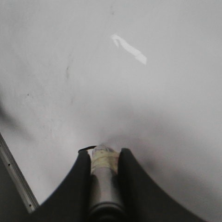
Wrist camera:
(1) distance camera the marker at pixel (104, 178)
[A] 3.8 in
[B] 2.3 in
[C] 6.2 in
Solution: A
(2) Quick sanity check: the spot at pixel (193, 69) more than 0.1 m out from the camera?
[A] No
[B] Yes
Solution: B
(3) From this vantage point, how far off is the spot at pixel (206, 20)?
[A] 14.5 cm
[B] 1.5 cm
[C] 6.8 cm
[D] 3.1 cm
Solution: A
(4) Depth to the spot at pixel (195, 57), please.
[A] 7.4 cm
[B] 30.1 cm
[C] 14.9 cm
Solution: C
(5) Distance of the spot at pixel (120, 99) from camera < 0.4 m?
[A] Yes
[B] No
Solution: A
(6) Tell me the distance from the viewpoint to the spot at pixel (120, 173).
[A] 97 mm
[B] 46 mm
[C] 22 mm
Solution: A
